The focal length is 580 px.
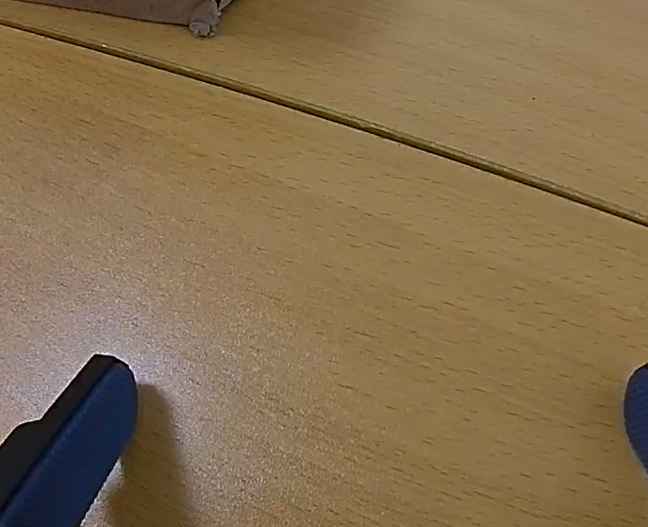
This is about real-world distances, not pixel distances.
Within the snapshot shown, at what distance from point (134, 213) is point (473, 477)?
0.332 feet

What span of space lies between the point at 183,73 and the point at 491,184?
0.324 ft

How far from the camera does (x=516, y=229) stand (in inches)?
5.20

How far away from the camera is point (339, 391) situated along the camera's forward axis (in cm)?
11.7

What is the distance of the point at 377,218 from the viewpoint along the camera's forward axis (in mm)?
137

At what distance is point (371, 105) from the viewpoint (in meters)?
0.154

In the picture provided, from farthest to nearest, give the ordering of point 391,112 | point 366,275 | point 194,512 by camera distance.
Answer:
point 391,112, point 366,275, point 194,512

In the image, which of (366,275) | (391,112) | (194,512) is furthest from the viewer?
(391,112)

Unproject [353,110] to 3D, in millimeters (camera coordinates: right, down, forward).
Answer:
(8, -41, 154)

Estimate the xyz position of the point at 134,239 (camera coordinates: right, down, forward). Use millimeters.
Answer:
(-47, -5, 139)

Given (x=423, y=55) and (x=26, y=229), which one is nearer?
(x=26, y=229)

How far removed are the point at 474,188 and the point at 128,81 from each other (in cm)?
11.0

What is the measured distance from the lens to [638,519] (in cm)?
9.6

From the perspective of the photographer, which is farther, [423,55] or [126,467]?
[423,55]

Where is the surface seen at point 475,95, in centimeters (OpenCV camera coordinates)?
(4.2, -4.6, 15.4)

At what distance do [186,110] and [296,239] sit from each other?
2.20 inches

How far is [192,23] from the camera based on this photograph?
173 millimetres

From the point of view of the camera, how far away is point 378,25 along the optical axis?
172mm

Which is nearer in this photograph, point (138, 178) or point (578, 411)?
point (578, 411)

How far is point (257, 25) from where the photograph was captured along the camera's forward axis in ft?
0.580

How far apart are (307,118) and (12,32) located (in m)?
0.134

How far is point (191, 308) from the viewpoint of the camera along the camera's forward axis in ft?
0.424
